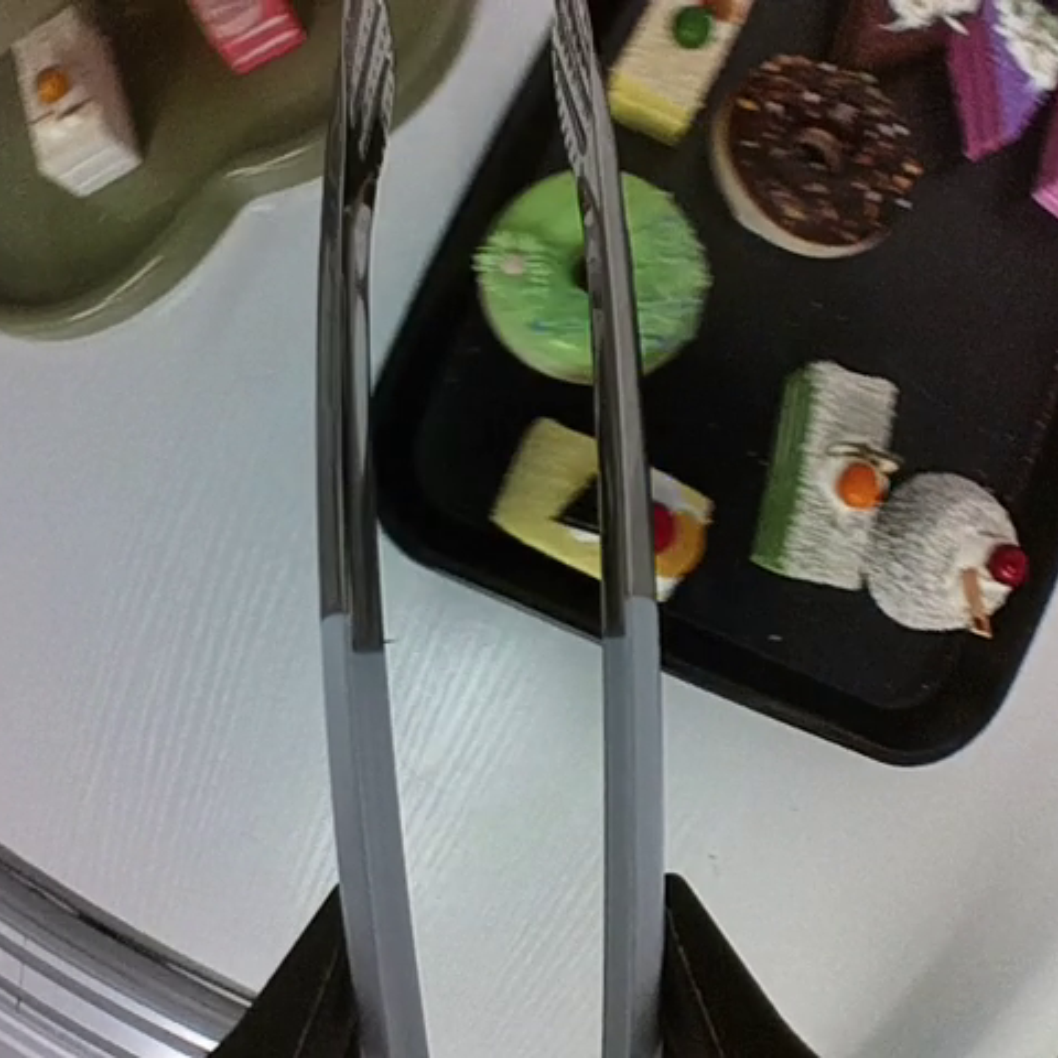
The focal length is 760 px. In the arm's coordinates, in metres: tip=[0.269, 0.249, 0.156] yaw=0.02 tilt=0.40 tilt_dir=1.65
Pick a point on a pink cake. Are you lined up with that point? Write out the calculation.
Pink cake: at (245, 29)
Where the gripper would land: (520, 656)
Offset right in the image ~ -0.090 m
Offset up in the image ~ 0.215 m
Image right, in the arm's axes = (cos(yaw), sin(yaw)) = (cos(0.02), sin(0.02)) = (1.000, 0.020)
Image up, in the arm's axes = (-sin(yaw), cos(yaw)) = (-0.020, 1.000)
Move = offset right * image right + offset up * image up = -0.090 * (1.000, 0.020) + 0.215 * (-0.020, 1.000) = (-0.094, 0.213) m
New position = tip + move = (0.269, 0.249) + (-0.094, 0.213) = (0.175, 0.462) m
Distance to move = sqrt((-0.094)**2 + 0.213**2) = 0.233 m
Lined up (within 0.02 m)? 0.233 >= 0.02, so no
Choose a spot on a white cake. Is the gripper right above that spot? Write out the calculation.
White cake: at (71, 100)
Where the gripper would land: (520, 656)
Offset right in the image ~ -0.147 m
Offset up in the image ~ 0.191 m
Image right, in the arm's axes = (cos(yaw), sin(yaw)) = (cos(0.02), sin(0.02)) = (1.000, 0.020)
Image up, in the arm's axes = (-sin(yaw), cos(yaw)) = (-0.020, 1.000)
Move = offset right * image right + offset up * image up = -0.147 * (1.000, 0.020) + 0.191 * (-0.020, 1.000) = (-0.151, 0.188) m
New position = tip + move = (0.269, 0.249) + (-0.151, 0.188) = (0.118, 0.437) m
Distance to move = sqrt((-0.151)**2 + 0.188**2) = 0.241 m
Lined up (within 0.02 m)? 0.241 >= 0.02, so no
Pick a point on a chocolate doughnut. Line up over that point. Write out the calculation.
Chocolate doughnut: at (821, 150)
Where the gripper would land: (520, 656)
Offset right in the image ~ 0.097 m
Offset up in the image ~ 0.164 m
Image right, in the arm's axes = (cos(yaw), sin(yaw)) = (cos(0.02), sin(0.02)) = (1.000, 0.020)
Image up, in the arm's axes = (-sin(yaw), cos(yaw)) = (-0.020, 1.000)
Move = offset right * image right + offset up * image up = 0.097 * (1.000, 0.020) + 0.164 * (-0.020, 1.000) = (0.094, 0.166) m
New position = tip + move = (0.269, 0.249) + (0.094, 0.166) = (0.363, 0.415) m
Distance to move = sqrt(0.094**2 + 0.166**2) = 0.191 m
Lined up before moving (within 0.02 m)? 0.191 >= 0.02, so no
